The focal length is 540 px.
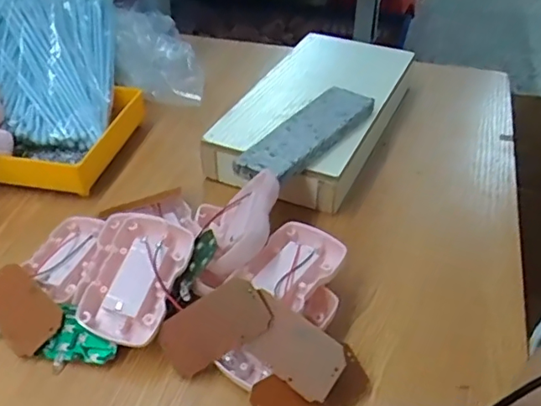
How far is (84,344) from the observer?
36.1 centimetres

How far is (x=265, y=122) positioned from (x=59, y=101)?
0.201 meters

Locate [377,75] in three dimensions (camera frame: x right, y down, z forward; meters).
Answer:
(0.129, -0.153, 0.650)

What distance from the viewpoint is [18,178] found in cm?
49.4

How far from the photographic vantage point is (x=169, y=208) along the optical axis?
0.463 m

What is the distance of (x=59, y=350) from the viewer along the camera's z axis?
36.2 centimetres

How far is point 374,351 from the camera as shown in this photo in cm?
36.4

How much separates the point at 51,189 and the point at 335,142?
260 millimetres

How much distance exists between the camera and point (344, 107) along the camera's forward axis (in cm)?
50.2

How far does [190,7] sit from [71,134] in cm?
112.1

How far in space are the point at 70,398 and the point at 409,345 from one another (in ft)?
0.745

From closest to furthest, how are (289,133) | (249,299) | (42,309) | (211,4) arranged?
1. (249,299)
2. (42,309)
3. (289,133)
4. (211,4)

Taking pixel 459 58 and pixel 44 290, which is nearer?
pixel 44 290

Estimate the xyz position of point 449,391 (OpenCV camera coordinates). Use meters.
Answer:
(0.113, 0.119, 0.342)

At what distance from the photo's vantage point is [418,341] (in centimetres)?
37.8

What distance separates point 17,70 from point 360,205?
0.359m

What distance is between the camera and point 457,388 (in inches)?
13.54

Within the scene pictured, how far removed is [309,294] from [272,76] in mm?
286

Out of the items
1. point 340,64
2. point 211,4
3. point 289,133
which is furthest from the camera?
point 211,4

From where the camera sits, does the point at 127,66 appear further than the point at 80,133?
Yes

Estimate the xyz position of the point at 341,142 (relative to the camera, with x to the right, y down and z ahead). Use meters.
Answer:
(0.065, -0.055, 0.491)

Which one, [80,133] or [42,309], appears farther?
[80,133]

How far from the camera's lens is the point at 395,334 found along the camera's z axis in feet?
1.251
